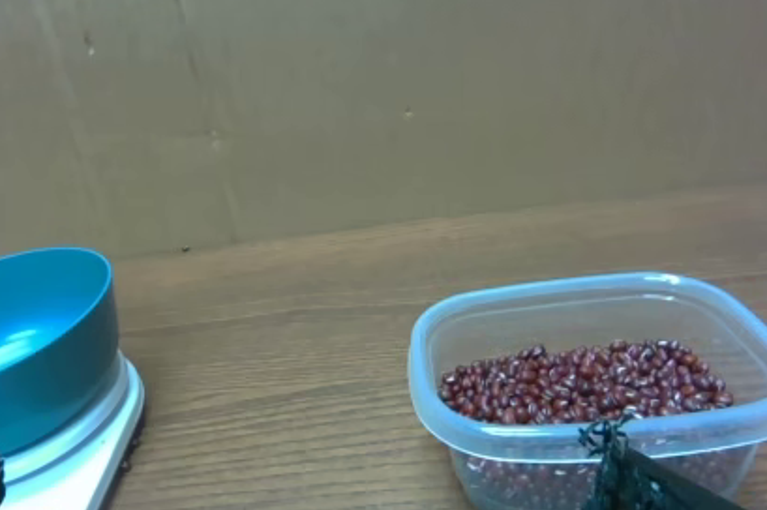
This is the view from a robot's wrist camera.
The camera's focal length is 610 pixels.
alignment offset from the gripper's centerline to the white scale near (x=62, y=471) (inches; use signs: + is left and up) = [5, -7]
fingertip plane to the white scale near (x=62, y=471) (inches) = 7
